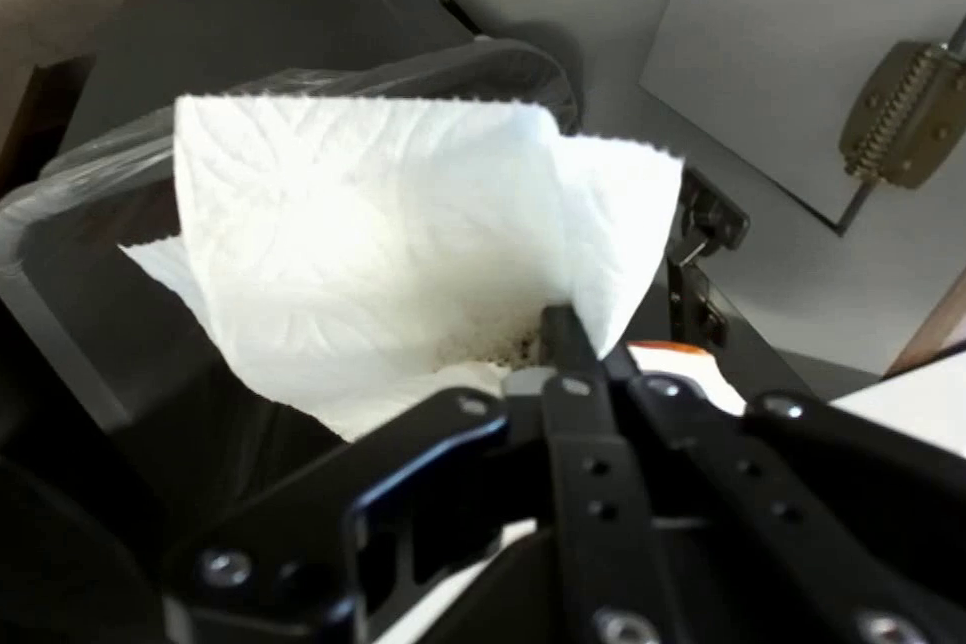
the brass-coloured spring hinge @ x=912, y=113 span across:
4.2 cm
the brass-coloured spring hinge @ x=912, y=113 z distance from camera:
27.7 cm
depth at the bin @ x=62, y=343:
50.1 cm
